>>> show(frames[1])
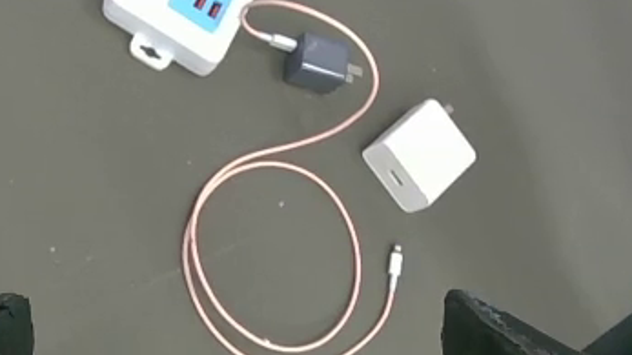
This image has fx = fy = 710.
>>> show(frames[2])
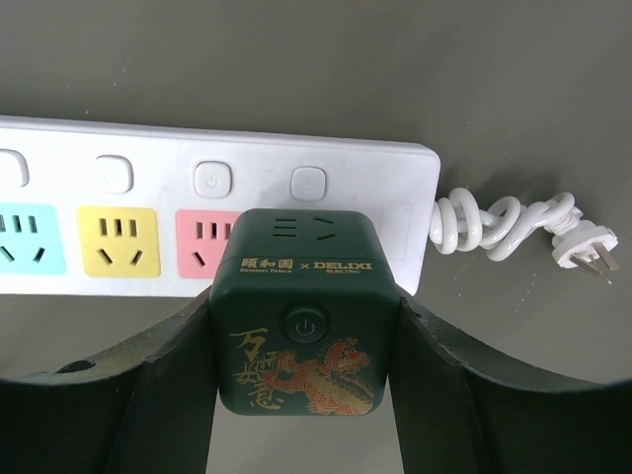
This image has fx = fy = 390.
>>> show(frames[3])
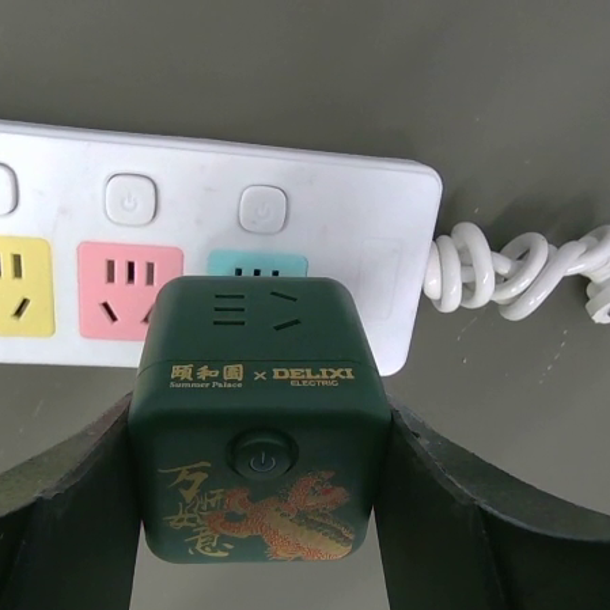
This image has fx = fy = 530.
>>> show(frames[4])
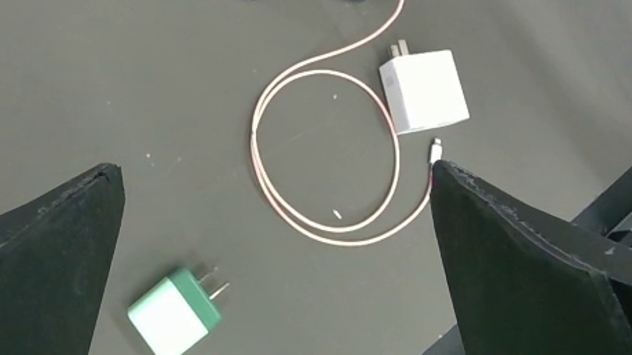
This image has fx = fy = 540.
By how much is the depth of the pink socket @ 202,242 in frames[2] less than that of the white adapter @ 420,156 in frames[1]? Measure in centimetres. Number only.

29.9

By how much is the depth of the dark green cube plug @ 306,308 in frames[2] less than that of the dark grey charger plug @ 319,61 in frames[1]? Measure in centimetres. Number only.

35.1

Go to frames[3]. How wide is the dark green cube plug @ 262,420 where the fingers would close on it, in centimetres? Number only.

5.4

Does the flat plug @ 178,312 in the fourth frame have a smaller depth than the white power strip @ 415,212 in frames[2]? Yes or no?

no

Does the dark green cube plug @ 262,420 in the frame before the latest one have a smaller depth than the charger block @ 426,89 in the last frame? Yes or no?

yes

